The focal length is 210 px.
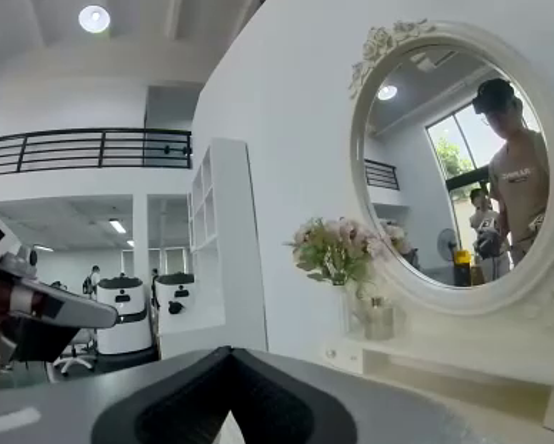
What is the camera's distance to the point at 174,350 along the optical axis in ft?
2.93

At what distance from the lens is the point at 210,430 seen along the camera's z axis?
0.225ft

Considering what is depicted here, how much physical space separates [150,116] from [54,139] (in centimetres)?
174.3

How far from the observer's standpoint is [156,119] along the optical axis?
3452 millimetres

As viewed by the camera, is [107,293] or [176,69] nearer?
[107,293]

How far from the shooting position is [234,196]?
4.157 ft

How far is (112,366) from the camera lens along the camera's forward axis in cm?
146.1

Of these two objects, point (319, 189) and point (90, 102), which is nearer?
point (319, 189)

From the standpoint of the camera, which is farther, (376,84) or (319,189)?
(319,189)

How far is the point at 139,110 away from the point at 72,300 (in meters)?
4.42

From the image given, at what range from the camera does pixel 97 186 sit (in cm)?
247.3

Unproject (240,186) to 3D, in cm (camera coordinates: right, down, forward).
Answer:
(-21.7, -22.0, 130.3)

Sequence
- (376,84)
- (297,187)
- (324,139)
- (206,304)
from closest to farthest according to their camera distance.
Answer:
(376,84) → (324,139) → (297,187) → (206,304)

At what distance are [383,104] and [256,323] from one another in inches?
45.27

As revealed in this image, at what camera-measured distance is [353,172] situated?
62.4cm

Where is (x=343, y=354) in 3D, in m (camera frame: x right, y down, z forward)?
(0.176, 0.321, 0.479)

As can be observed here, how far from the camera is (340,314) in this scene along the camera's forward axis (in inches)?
20.40

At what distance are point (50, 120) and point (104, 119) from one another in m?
1.05

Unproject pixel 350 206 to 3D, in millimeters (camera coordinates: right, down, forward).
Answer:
(212, -47, 628)

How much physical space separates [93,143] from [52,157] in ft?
2.39

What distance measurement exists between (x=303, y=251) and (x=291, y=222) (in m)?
0.38

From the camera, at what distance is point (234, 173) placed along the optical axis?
130.5 centimetres

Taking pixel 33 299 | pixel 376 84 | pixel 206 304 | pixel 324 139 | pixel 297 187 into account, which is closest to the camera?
pixel 33 299
